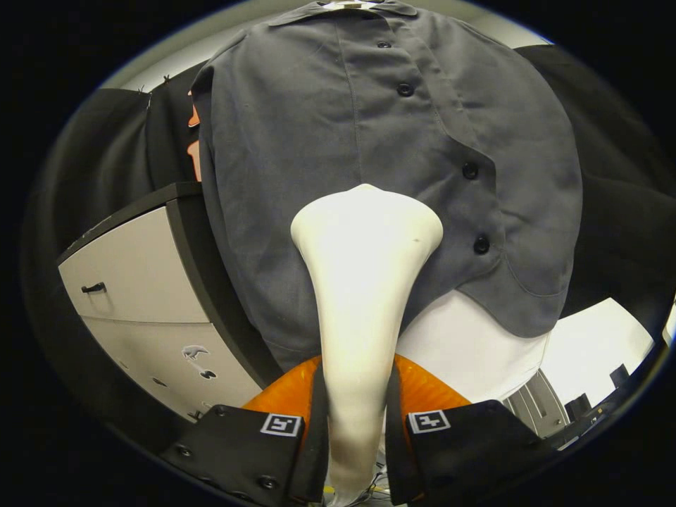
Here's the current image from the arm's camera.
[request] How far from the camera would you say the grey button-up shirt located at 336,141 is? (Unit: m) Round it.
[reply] 0.17
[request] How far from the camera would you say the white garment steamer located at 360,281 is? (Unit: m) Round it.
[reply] 0.13
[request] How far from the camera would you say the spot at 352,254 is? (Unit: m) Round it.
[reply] 0.14
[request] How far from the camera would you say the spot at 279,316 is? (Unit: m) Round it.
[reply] 0.20
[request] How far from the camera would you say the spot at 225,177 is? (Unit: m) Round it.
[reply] 0.17
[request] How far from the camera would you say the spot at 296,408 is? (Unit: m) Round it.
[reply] 0.08
